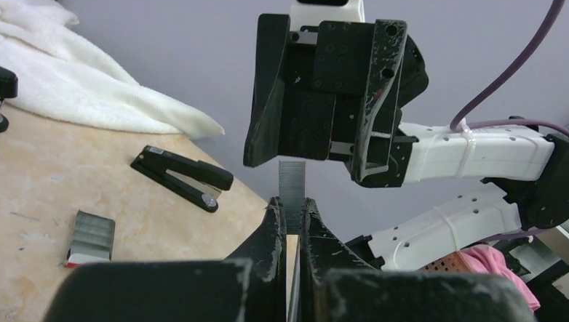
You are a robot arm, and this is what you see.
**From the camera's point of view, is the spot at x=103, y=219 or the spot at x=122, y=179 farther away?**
The spot at x=122, y=179.

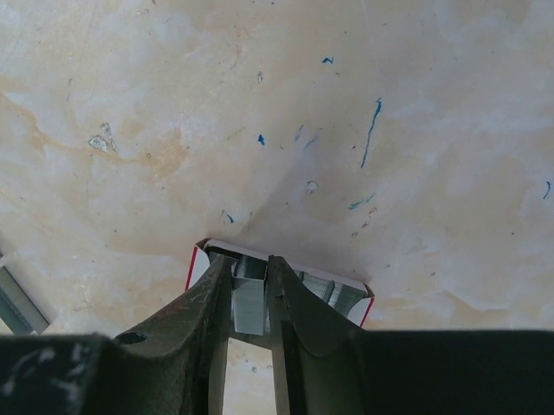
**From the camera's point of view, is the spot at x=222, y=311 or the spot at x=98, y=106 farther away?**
The spot at x=98, y=106.

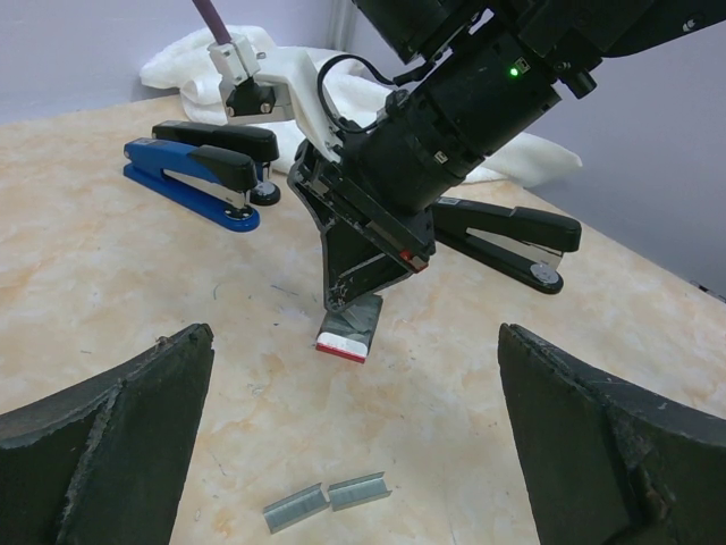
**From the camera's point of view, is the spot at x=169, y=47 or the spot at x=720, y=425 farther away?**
The spot at x=169, y=47.

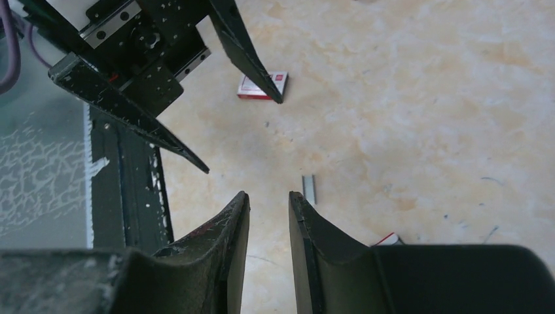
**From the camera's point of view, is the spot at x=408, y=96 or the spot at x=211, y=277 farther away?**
The spot at x=408, y=96.

